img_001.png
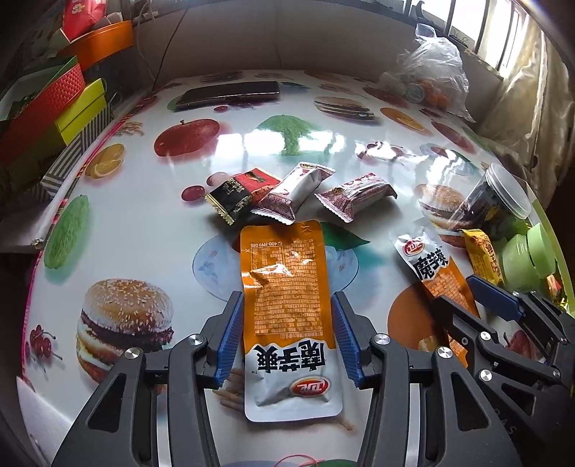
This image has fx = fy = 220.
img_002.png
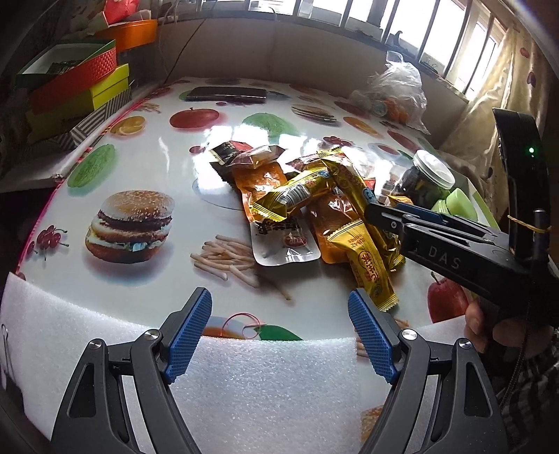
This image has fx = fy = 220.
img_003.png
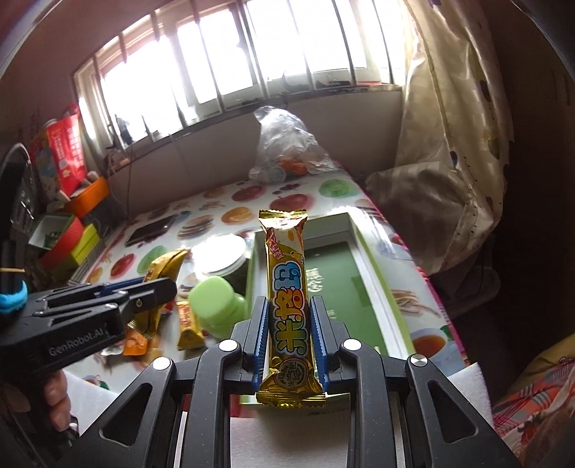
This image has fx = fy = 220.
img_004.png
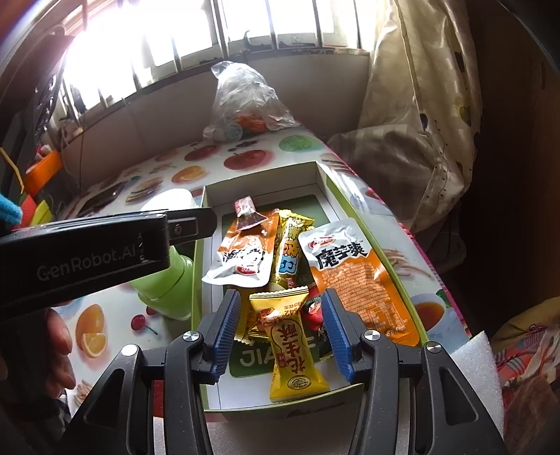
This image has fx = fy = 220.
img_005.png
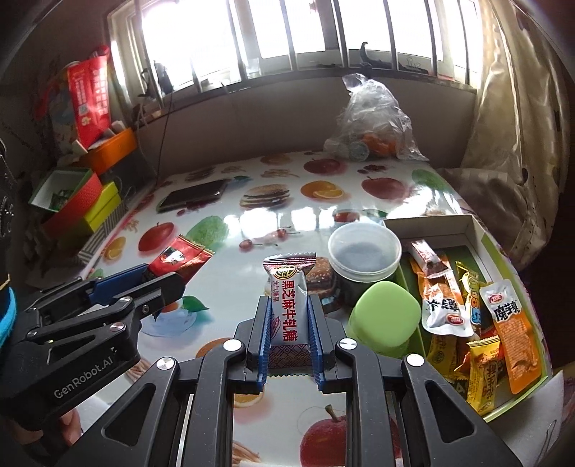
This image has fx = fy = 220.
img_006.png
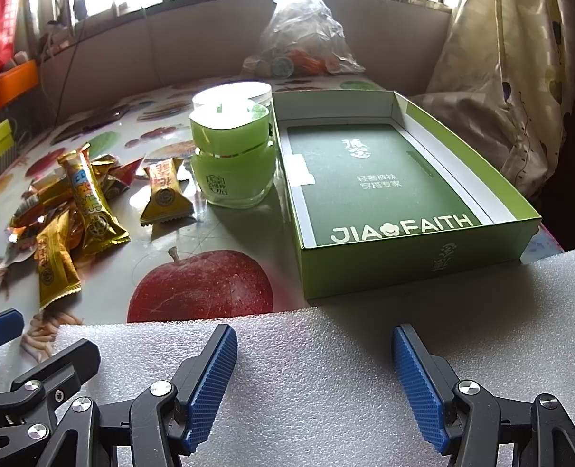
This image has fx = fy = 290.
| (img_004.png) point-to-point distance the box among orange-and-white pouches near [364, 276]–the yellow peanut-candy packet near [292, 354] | 7 centimetres |
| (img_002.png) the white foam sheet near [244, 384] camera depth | 11 centimetres |
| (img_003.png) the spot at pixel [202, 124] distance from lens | 59 centimetres |
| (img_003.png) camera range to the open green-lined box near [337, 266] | 28 centimetres |
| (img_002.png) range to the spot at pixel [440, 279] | 19 centimetres |
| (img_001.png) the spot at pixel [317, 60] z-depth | 39 centimetres |
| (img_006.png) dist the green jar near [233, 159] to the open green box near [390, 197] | 11 centimetres |
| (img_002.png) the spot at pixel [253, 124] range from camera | 30 centimetres |
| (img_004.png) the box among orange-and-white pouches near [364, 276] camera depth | 14 centimetres |
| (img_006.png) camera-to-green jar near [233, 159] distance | 18 centimetres |
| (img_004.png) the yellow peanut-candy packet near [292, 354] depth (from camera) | 12 centimetres |
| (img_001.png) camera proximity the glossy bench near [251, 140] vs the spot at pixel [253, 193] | The spot at pixel [253, 193] |
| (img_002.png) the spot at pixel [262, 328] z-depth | 14 centimetres |
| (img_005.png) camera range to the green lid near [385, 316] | 14 centimetres |
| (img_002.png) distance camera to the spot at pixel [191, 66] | 44 centimetres |
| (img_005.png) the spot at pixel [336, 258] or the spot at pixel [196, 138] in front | The spot at pixel [336, 258] |
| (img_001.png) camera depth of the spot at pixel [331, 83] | 35 centimetres |
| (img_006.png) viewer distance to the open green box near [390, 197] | 20 centimetres |
